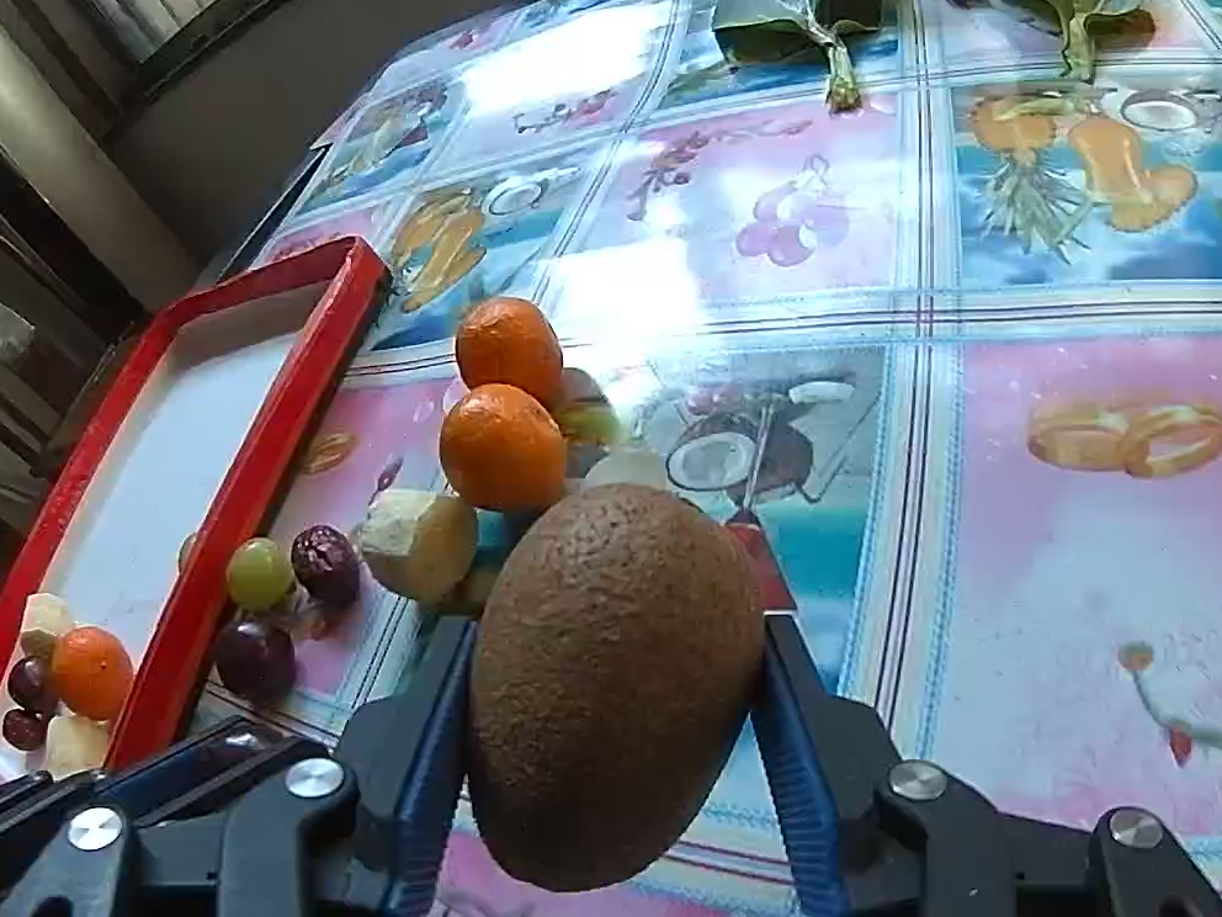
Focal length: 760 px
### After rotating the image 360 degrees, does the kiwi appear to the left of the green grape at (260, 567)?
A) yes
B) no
B

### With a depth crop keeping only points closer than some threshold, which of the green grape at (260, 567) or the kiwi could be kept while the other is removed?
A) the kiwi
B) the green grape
A

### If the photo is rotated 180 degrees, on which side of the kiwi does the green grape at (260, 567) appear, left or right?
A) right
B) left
A

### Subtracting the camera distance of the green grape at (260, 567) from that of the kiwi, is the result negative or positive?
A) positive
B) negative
B

